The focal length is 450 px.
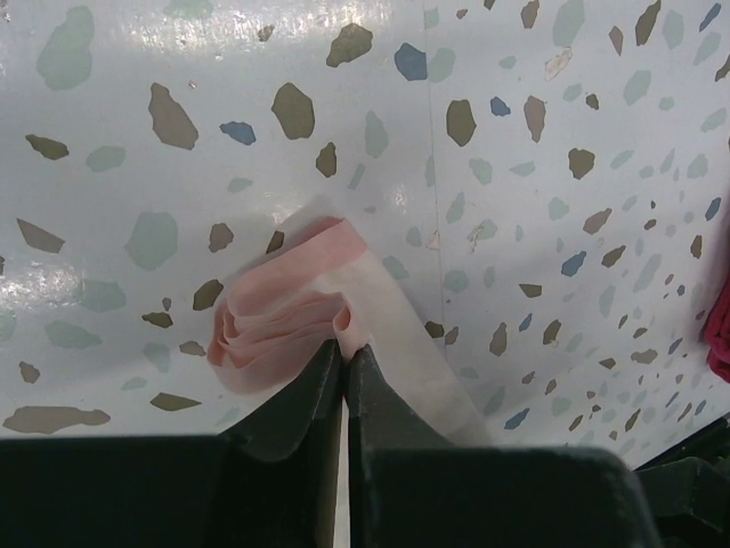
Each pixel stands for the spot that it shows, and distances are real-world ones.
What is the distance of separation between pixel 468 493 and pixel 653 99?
26.4cm

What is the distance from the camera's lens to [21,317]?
0.143 m

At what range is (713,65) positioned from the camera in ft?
0.782

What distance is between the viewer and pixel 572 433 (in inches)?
12.21

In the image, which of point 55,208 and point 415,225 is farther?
point 415,225

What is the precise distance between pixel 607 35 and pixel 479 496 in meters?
0.235

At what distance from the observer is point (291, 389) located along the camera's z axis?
10.0cm

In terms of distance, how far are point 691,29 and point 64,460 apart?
29.8 centimetres

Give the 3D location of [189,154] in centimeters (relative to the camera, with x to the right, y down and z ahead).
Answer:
(-6.1, -4.1, 14.7)

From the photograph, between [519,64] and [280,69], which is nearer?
[280,69]

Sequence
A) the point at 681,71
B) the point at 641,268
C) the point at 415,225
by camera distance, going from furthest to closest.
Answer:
the point at 641,268 → the point at 681,71 → the point at 415,225

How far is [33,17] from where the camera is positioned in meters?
0.120

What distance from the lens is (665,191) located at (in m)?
0.259

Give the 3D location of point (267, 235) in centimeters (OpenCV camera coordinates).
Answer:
(-4.0, -1.6, 16.8)

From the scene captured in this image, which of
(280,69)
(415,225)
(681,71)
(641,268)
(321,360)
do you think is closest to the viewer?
(321,360)

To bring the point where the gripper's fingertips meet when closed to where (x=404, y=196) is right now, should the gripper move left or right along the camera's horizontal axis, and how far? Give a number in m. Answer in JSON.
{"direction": "right", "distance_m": 0.022}

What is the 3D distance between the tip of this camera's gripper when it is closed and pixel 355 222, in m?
0.058

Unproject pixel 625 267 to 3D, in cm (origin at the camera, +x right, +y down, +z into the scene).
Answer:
(15.4, -0.6, 26.9)

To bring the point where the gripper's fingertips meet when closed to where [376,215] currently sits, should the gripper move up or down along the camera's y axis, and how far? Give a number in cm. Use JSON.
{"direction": "up", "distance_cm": 5.0}

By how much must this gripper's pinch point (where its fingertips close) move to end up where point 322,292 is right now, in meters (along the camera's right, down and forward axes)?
(-0.011, -0.019, 0.024)

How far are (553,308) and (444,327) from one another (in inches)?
2.95

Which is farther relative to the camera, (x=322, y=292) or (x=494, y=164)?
(x=494, y=164)

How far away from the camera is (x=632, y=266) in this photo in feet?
0.891

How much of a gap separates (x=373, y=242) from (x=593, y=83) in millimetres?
131

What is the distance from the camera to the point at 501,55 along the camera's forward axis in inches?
7.19

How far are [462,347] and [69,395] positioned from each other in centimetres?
17.4

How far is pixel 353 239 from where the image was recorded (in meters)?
0.177
